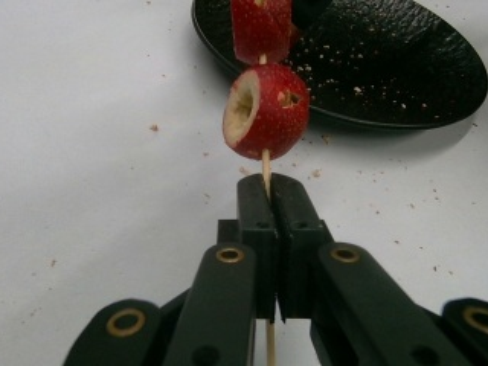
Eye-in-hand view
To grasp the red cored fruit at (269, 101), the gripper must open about 2.5 cm.
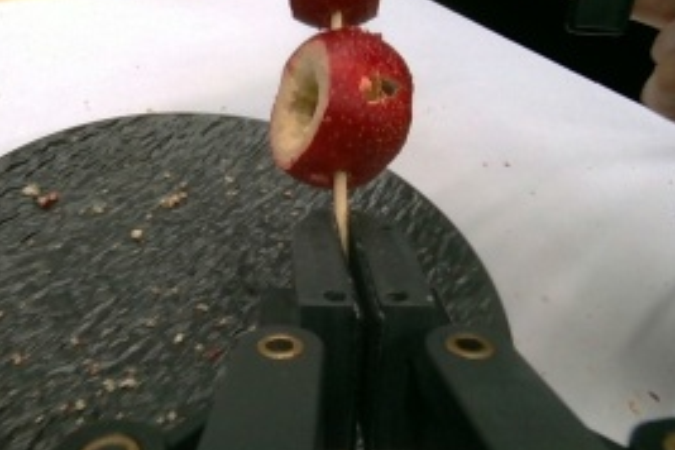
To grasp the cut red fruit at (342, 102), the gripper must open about 2.5 cm.
